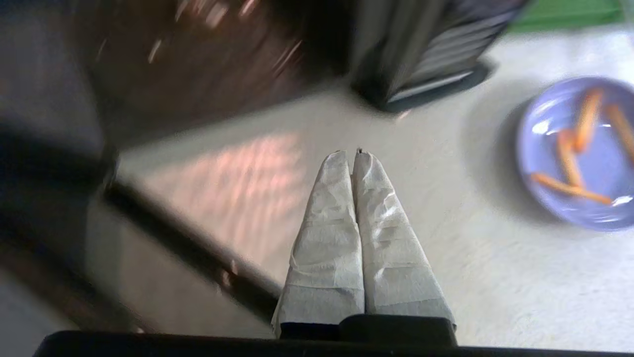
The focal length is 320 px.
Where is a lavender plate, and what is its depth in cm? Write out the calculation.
Location: (551, 114)
Edge pixels: (575, 78), (575, 223)
Apparent span = 223 − 78 = 145 px
Actual span ≈ 19.3 cm
Distance = focal length × actual span / apparent span = 320 × 19.3 / 145 = 42.6 cm
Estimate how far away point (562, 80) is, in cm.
42.2
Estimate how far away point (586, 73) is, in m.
0.442
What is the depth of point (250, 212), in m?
0.416
